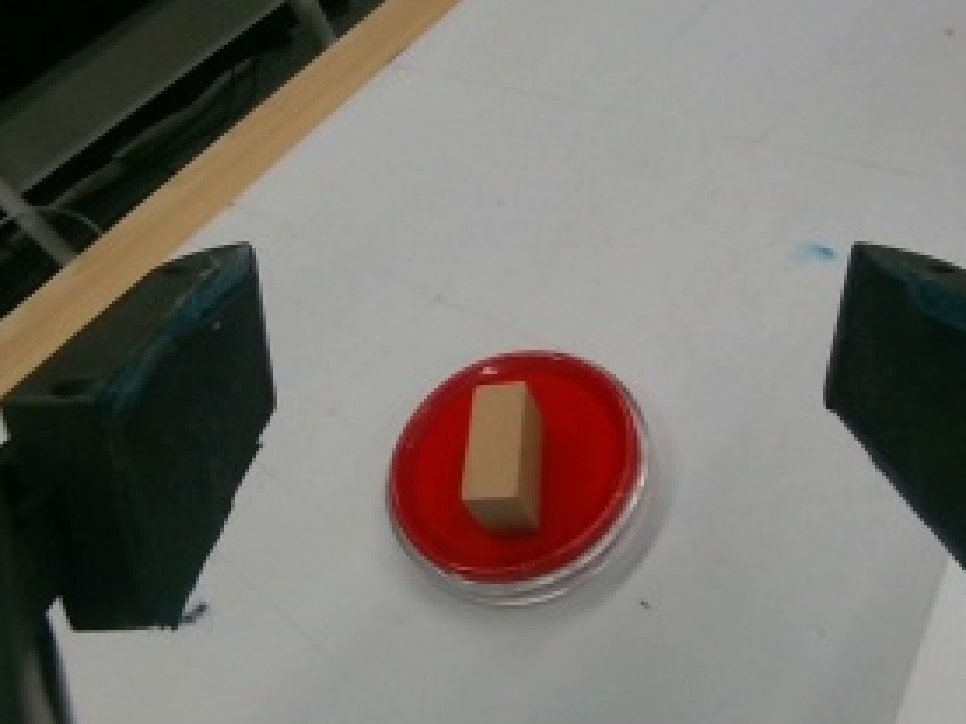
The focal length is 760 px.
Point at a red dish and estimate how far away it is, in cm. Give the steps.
Location: (586, 459)
Endpoints: (390, 466), (642, 466)
Size in pixels = 642 - 390 = 252 px
Actual size ~ 7.6 cm
Depth = focal length * actual size / size in pixels = 760 * 7.6 / 252 = 22.9 cm
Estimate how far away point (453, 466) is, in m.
0.228
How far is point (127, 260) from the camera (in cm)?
39.9
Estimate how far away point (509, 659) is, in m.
0.201
